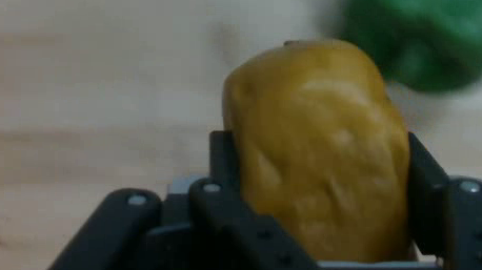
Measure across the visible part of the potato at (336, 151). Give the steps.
True size ≈ 4.1 cm
Edges: (237, 151), (408, 151)
Size in the image = 408 − 237 = 171 px
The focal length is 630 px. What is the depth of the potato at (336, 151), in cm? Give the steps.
Depth = focal length × true size / size in the image = 630 × 4.1 / 171 = 15.1 cm
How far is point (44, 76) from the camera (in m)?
0.312
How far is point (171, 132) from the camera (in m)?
0.302
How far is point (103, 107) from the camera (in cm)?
30.7
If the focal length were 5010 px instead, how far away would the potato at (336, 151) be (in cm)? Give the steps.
Depth = focal length × true size / size in the image = 5010 × 4.1 / 171 = 120.1 cm
